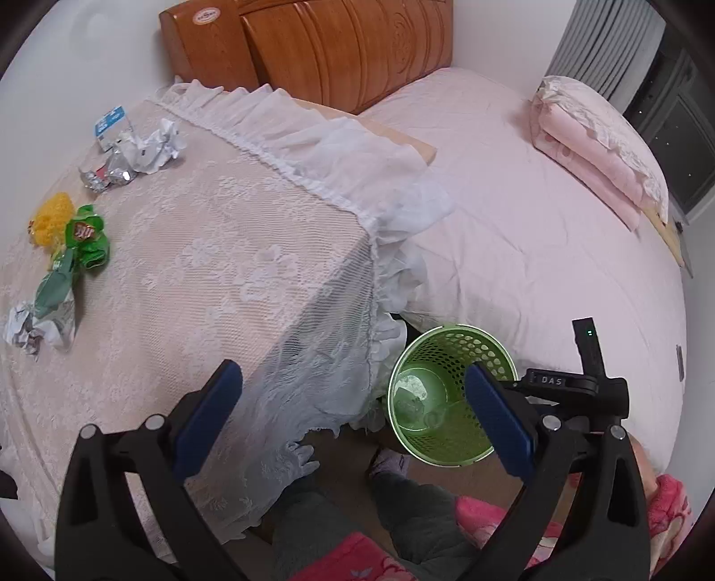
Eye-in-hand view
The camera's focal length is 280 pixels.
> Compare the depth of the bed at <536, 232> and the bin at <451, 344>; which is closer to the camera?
bin
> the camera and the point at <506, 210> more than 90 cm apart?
no
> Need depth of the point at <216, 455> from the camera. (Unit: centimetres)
16.3
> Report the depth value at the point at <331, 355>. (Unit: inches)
10.6
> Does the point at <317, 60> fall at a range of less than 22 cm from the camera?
no
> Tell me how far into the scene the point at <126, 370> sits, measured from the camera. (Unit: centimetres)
15.5
